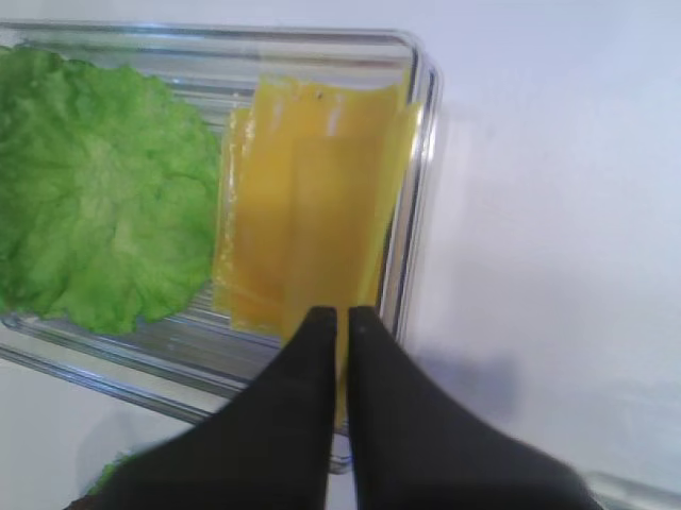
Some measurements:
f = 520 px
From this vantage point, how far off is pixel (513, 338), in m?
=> 0.209 m
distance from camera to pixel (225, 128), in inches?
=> 8.5 in
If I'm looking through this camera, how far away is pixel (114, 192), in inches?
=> 9.2 in
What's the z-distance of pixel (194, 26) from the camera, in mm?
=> 253 mm
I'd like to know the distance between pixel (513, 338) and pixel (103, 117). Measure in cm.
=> 19.9 cm
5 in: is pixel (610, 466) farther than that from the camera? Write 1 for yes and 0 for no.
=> 1
